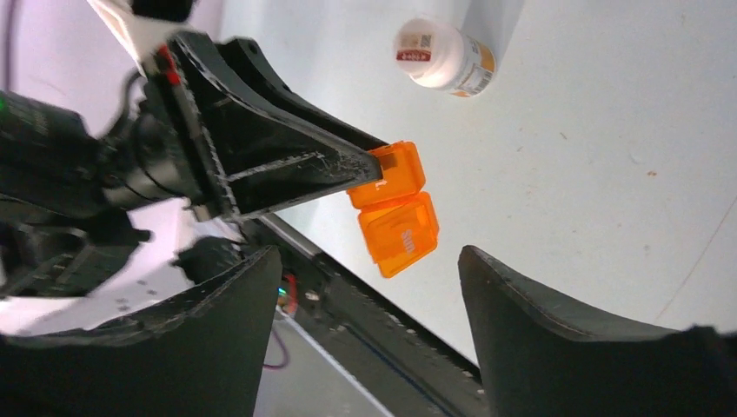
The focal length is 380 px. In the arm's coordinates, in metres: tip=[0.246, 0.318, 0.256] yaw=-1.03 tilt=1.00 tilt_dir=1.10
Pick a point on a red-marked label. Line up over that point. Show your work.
Red-marked label: at (414, 55)
Where the gripper would land: (437, 236)
Offset right in the picture ≈ -0.064 m
Offset up in the picture ≈ 0.120 m
Picture right, in the arm's axes = (cos(yaw), sin(yaw)) = (cos(-1.03), sin(-1.03)) = (0.515, -0.857)
Picture up, in the arm's axes = (-sin(yaw), cos(yaw)) = (0.857, 0.515)
Move = offset right × picture right + offset up × picture up = -0.064 × (0.515, -0.857) + 0.120 × (0.857, 0.515) = (0.070, 0.117) m
Target = tip + move = (0.246, 0.318) + (0.070, 0.117) = (0.316, 0.435) m
Distance to move = √(0.070² + 0.117²) = 0.136 m
Lined up to begin with (within 0.02 m)? 0.136 ≥ 0.02, so no
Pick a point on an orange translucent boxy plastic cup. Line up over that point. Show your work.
Orange translucent boxy plastic cup: at (395, 209)
Where the gripper would land: (437, 236)
Offset right in the picture ≈ -0.018 m
Offset up in the picture ≈ 0.013 m
Picture right, in the arm's axes = (cos(yaw), sin(yaw)) = (cos(-1.03), sin(-1.03)) = (0.515, -0.857)
Picture up, in the arm's axes = (-sin(yaw), cos(yaw)) = (0.857, 0.515)
Move = offset right × picture right + offset up × picture up = -0.018 × (0.515, -0.857) + 0.013 × (0.857, 0.515) = (0.002, 0.022) m
Target = tip + move = (0.246, 0.318) + (0.002, 0.022) = (0.248, 0.340) m
Distance to move = √(0.002² + 0.022²) = 0.022 m
Lined up to begin with (within 0.02 m)? 0.022 ≥ 0.02, so no
